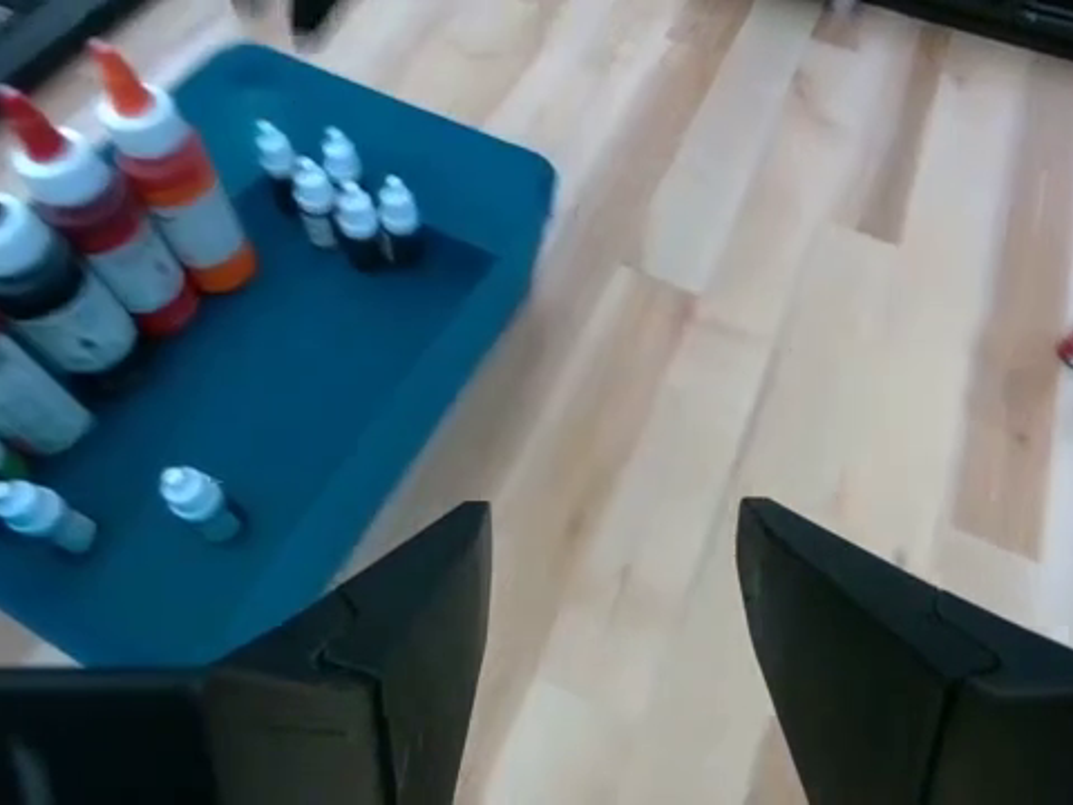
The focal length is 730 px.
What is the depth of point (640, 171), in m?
0.411
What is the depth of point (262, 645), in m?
0.064
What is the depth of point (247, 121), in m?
0.366
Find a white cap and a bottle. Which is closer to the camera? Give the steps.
White cap: at (188, 490), depth ~ 26.0 cm
Bottle: at (164, 164), depth ~ 28.8 cm
Comparison: 26.0 < 28.8
Answer: white cap
